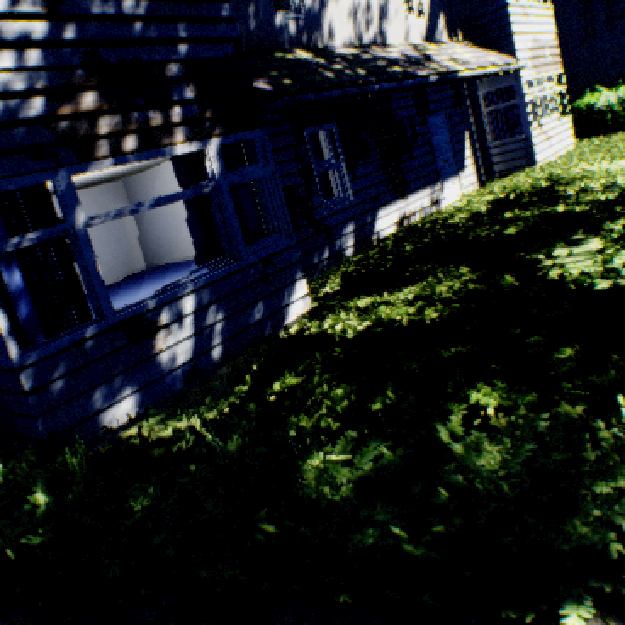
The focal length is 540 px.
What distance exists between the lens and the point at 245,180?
6.89 metres

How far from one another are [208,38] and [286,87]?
1457 mm

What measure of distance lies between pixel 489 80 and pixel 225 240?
38.9ft

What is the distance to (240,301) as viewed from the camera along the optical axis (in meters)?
6.68

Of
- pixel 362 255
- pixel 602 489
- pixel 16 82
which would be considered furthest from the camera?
pixel 362 255

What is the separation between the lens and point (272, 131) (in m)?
8.99

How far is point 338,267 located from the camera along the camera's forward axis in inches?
394

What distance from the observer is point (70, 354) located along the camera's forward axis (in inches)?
193

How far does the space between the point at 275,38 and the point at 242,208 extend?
3773 mm

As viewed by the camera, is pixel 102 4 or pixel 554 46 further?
pixel 554 46

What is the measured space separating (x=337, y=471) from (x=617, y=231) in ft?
22.5

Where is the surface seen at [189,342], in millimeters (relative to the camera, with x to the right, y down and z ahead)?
(-1415, 326, 6030)

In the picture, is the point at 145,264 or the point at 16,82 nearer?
the point at 16,82

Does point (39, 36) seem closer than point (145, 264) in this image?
Yes

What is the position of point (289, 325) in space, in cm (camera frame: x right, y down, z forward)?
(-36, 16, 755)

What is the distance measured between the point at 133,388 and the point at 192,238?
11.9 metres

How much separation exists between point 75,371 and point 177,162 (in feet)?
9.90

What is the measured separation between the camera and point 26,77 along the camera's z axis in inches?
181

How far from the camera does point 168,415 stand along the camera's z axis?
18.3ft

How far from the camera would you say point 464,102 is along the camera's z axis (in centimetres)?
1520

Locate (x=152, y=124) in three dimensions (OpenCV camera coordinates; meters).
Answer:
(-1.78, -2.08, 5.71)

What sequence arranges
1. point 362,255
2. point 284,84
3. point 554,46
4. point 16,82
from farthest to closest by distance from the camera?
point 554,46
point 362,255
point 284,84
point 16,82

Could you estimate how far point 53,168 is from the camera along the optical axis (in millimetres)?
4796
